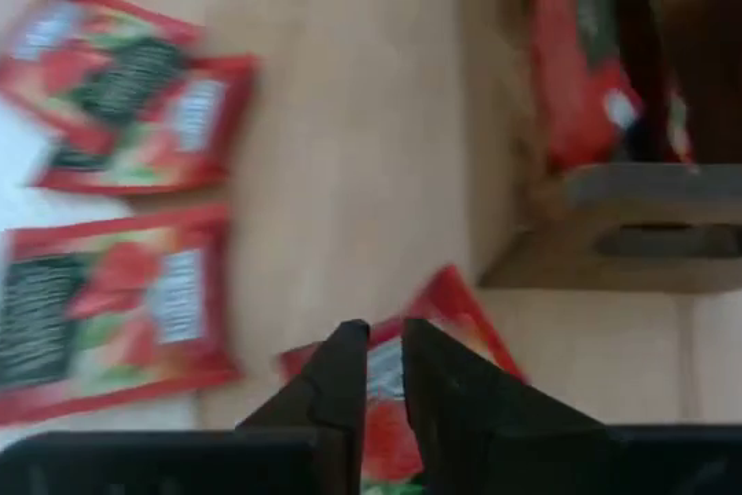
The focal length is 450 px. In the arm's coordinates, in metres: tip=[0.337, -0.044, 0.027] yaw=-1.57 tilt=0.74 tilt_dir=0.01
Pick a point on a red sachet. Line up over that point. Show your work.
Red sachet: at (451, 310)
Spot straight below the gripper: (373, 346)
Gap right in the image ≈ 0.024 m
Gap up in the image ≈ 0.010 m
Image right, in the arm's axes = (cos(yaw), sin(yaw)) = (cos(-1.57), sin(-1.57)) = (0.001, -1.000)
Image up, in the arm's axes = (-sin(yaw), cos(yaw)) = (1.000, 0.001)
Move = gap right * image right + gap up * image up = 0.024 * (0.001, -1.000) + 0.010 * (1.000, 0.001) = (0.010, -0.024) m
Target = tip + move = (0.337, -0.044) + (0.010, -0.024) = (0.347, -0.068) m
Length of the move = sqrt(0.010^2 + (-0.024)^2) = 0.026 m
Already lined up (within 0.02 m)? 0.026 >= 0.02, so no
